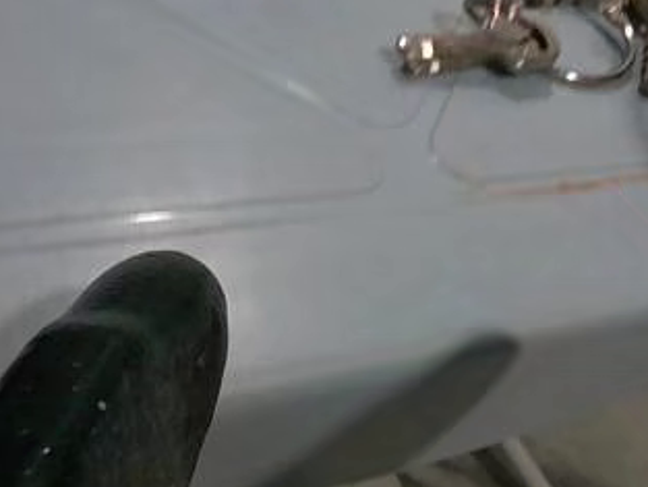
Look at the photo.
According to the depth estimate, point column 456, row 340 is 13.6 cm from the camera.
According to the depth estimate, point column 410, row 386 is 13.5 cm from the camera.
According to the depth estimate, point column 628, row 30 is 21.6 cm from the camera.
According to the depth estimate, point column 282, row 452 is 13.8 cm from the camera.
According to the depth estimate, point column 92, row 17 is 17.3 cm from the camera.
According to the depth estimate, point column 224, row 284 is 13.3 cm from the camera.
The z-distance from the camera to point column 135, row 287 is 9.3 cm.
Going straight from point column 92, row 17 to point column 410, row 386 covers 9.8 cm.
